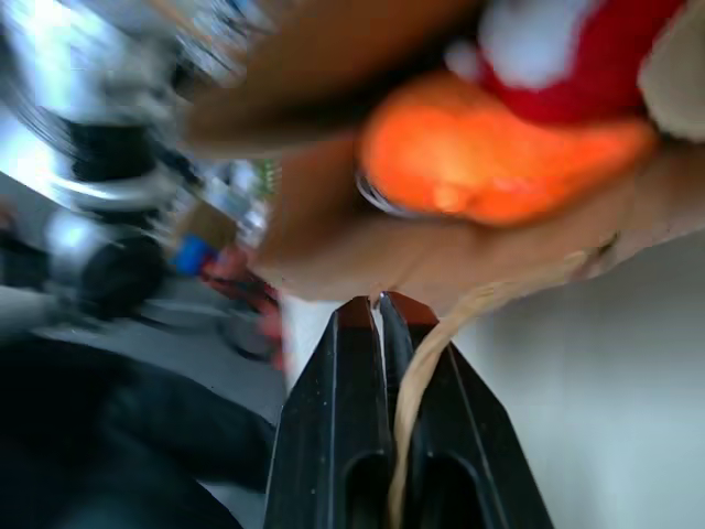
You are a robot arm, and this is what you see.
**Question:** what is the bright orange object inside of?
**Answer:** a brown paper bag

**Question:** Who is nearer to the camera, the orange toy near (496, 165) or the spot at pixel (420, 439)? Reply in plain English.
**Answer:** the spot at pixel (420, 439)

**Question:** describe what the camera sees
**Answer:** A black two-jaw gripper is up against a brown paper bag with a tan handle, with bright orange and red-and-white items in the bag and a blurry robot arm and cluttered room behind.

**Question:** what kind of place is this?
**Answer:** cluttered indoor robot workspace

